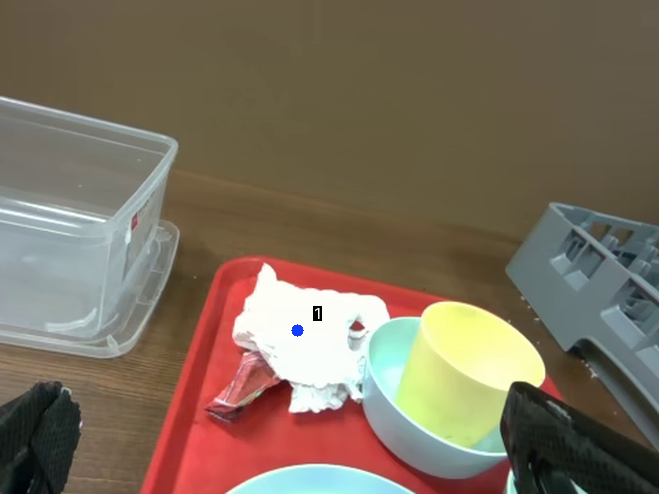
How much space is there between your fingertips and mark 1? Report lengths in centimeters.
23.3 cm
